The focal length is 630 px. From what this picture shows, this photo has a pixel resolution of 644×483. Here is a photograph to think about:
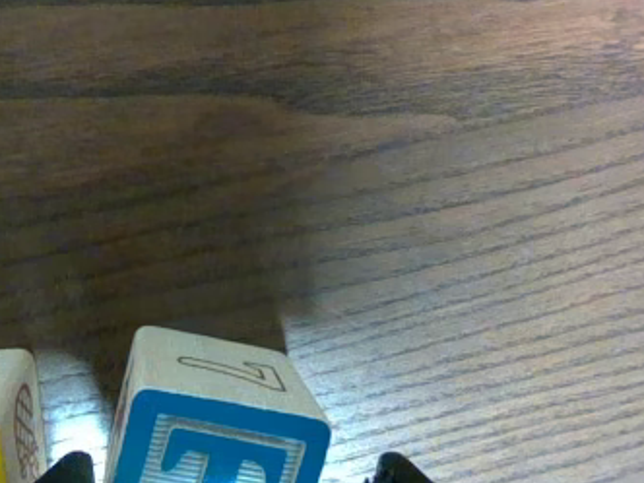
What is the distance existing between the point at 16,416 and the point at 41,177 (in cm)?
4.0

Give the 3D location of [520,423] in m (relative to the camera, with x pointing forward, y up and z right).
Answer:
(0.138, -0.038, 0.041)

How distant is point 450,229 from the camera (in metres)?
0.126

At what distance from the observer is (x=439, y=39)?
12.0cm

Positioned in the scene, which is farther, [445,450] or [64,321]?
[445,450]

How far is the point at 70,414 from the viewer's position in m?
0.111

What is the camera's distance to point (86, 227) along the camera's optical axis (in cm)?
10.7

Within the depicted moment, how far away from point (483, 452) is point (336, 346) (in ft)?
0.136

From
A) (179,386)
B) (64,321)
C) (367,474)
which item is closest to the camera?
(179,386)

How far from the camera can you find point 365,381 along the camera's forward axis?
12.7 centimetres

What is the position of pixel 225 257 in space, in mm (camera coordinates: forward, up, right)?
(115, -3, -18)

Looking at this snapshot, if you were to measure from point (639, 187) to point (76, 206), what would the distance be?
110mm

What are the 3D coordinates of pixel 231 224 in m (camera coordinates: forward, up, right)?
(0.114, 0.003, -0.017)

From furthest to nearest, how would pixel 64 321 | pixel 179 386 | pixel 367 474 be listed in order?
pixel 367 474 > pixel 64 321 > pixel 179 386

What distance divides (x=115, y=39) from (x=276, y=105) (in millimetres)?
30

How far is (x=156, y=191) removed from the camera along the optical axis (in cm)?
11.0

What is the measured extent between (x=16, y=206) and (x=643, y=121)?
0.120 metres

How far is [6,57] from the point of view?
99mm

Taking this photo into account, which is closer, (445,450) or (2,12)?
(2,12)

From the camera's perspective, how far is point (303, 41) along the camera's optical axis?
0.113 m

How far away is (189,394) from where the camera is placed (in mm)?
87

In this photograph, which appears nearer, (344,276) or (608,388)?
(344,276)

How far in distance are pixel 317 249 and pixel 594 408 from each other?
72 mm
